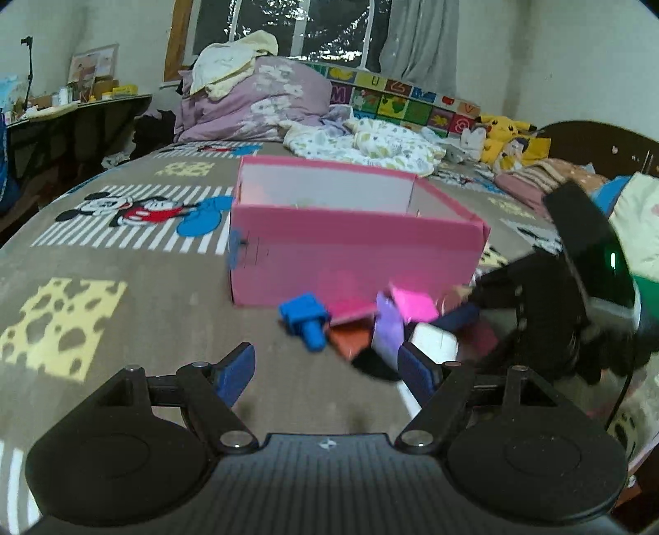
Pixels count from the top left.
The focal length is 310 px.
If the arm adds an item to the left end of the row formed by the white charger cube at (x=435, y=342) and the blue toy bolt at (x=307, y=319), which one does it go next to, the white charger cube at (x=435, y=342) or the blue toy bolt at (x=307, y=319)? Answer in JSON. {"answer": "the blue toy bolt"}
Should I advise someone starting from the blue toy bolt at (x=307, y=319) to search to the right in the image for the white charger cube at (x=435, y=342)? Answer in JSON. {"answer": "yes"}
